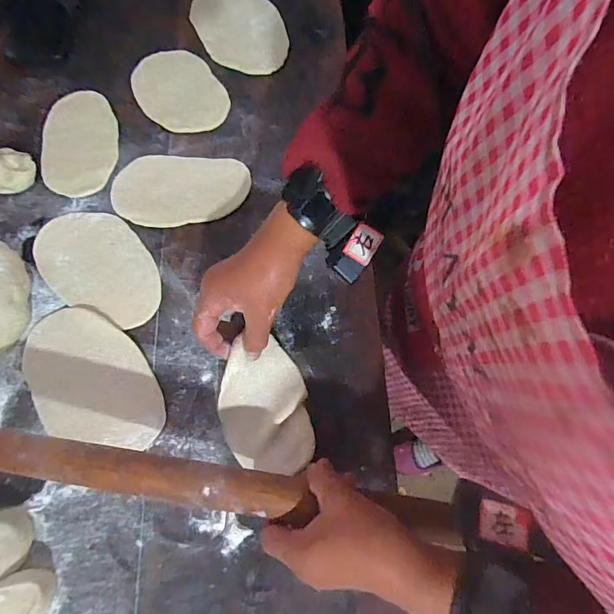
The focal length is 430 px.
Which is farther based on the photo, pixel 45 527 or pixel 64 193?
pixel 64 193

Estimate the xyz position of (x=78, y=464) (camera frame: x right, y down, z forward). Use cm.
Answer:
(-16.9, 11.7, 32.0)

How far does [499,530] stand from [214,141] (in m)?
0.473

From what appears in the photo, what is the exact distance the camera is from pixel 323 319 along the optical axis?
431mm

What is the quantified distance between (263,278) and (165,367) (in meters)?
0.153

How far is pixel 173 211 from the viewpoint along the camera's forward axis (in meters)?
0.477

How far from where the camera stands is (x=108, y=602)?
35.7cm

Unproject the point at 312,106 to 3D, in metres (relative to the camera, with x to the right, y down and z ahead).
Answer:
(0.007, -0.248, 0.536)

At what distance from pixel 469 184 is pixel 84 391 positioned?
1.278ft

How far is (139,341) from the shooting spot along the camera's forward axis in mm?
427

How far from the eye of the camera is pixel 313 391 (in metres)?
0.408

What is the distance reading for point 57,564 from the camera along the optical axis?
365mm

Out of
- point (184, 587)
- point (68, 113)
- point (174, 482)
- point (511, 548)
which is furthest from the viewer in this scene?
point (68, 113)

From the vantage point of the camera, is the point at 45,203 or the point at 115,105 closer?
the point at 45,203

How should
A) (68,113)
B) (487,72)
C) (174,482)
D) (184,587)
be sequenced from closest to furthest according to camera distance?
(487,72) < (174,482) < (184,587) < (68,113)

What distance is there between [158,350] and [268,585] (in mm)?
230

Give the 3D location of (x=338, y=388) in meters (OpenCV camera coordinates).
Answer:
(0.030, 0.077, 0.408)

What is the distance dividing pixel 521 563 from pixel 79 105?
62.6 centimetres

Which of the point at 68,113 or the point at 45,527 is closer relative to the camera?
the point at 45,527

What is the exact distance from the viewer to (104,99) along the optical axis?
0.529 meters

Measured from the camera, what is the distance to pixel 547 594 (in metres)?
0.232

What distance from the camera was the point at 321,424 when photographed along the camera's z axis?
1.298 ft

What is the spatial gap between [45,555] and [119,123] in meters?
0.459
